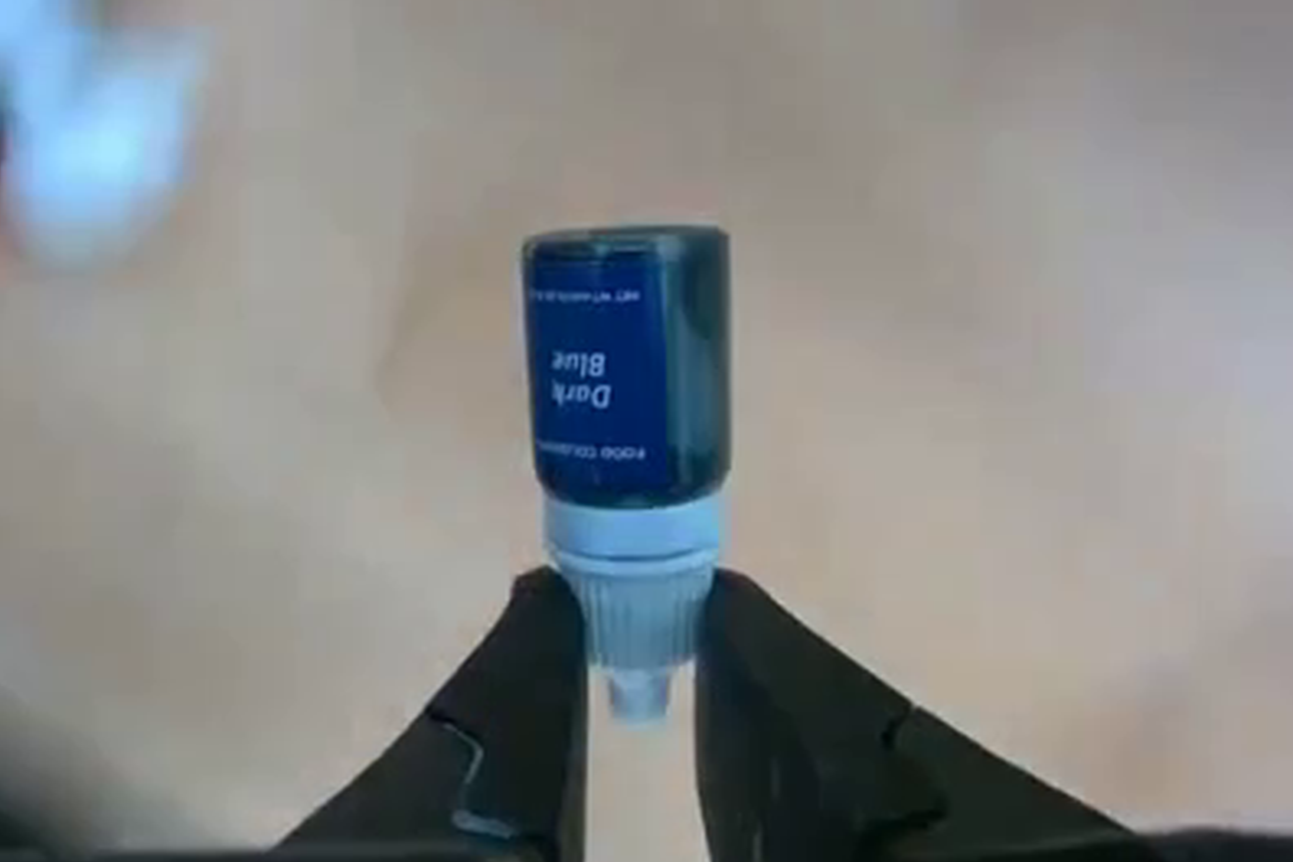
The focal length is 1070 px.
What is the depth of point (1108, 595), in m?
0.162
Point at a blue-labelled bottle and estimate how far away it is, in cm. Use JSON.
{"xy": [622, 282], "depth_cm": 8.7}
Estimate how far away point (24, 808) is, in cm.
27.9
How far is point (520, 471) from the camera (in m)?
0.178
